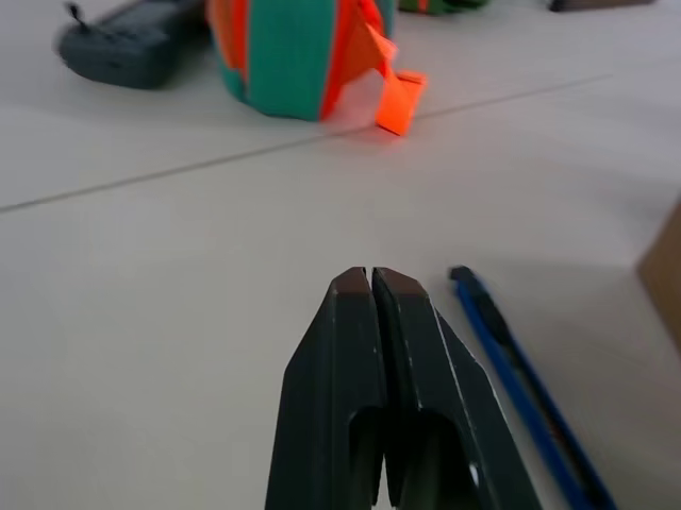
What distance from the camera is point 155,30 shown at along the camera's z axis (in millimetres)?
306

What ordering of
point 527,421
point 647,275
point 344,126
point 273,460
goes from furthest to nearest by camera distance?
1. point 344,126
2. point 647,275
3. point 527,421
4. point 273,460

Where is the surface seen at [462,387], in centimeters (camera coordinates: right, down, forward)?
(1.8, 1.9, 6.2)

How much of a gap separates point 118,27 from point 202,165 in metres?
0.17

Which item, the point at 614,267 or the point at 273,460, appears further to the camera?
the point at 614,267

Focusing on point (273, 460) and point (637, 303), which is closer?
point (273, 460)

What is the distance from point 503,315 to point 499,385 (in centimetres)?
3.2

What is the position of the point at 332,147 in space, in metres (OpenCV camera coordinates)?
(-0.004, -0.068, 0.257)

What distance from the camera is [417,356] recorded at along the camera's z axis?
0.06 meters

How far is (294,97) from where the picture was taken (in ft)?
0.91

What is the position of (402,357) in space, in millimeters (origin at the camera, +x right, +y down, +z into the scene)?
(10, 16, 64)

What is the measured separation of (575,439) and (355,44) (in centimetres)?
23.9

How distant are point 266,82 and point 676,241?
0.25 metres

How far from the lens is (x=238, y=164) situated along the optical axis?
24.0 cm

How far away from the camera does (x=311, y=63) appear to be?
0.861 ft

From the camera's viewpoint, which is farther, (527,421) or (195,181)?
(195,181)

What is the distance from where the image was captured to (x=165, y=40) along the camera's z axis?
30.6 cm

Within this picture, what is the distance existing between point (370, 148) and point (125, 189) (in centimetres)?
14.2

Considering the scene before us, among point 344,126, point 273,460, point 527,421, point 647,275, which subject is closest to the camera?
point 273,460

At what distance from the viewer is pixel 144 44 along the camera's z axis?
29.5 centimetres

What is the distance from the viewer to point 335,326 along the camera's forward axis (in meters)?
0.07

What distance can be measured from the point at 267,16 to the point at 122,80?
0.12 m

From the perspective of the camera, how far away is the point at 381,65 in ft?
0.87
